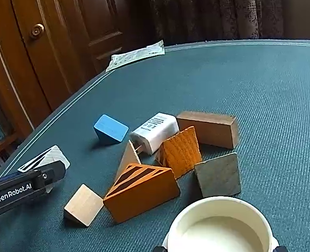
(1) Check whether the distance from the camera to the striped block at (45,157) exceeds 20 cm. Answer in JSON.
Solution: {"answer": true}
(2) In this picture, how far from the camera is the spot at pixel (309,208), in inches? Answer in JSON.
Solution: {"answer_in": 5.5}
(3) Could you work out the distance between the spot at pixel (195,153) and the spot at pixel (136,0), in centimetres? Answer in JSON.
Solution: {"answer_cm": 121.9}
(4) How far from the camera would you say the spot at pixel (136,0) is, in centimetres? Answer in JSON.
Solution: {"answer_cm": 120.2}
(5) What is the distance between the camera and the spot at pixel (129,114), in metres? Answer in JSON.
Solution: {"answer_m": 0.353}
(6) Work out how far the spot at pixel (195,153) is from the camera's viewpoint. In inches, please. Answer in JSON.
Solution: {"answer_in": 8.2}
